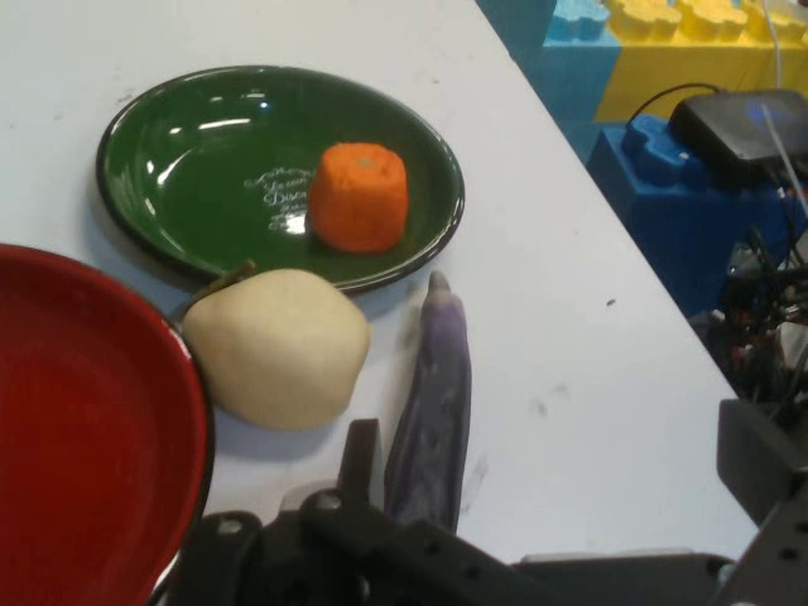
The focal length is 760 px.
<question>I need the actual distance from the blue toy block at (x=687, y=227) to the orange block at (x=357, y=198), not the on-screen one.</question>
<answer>Roughly 30.1 in.</answer>
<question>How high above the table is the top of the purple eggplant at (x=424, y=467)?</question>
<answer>It reaches 1.4 in.</answer>
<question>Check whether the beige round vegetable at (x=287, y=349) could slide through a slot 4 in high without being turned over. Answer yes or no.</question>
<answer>Yes.</answer>
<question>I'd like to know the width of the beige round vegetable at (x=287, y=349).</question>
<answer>My estimate is 3.1 in.</answer>
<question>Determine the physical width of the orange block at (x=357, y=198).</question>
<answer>Probably around 2.4 in.</answer>
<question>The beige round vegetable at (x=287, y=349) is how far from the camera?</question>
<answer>Around 13.6 in.</answer>
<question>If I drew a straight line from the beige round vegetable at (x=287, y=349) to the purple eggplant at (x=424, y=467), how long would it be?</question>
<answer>About 3.2 in apart.</answer>
